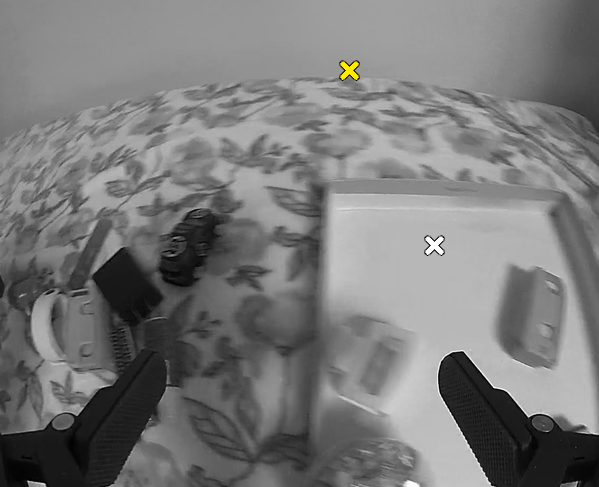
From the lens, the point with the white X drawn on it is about 9.5 inches away.
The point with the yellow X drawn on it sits 16.5 inches from the camera.
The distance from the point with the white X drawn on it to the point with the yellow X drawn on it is 12.0 inches.
